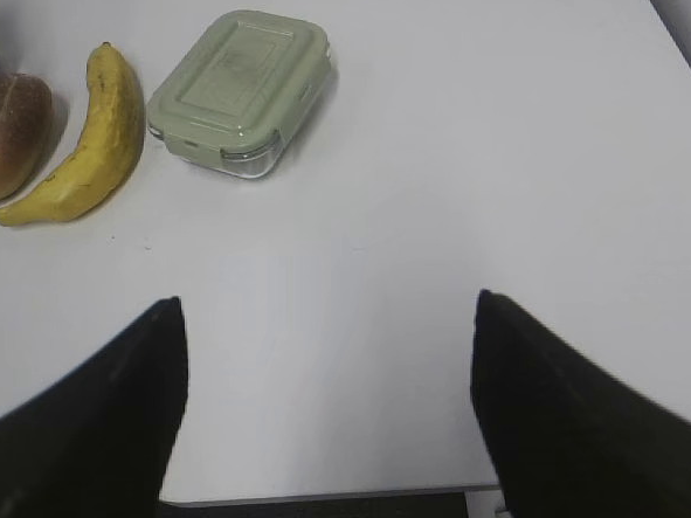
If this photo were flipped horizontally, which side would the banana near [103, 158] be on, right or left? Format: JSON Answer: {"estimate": "right"}
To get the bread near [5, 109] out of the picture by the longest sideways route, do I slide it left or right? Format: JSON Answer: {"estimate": "right"}
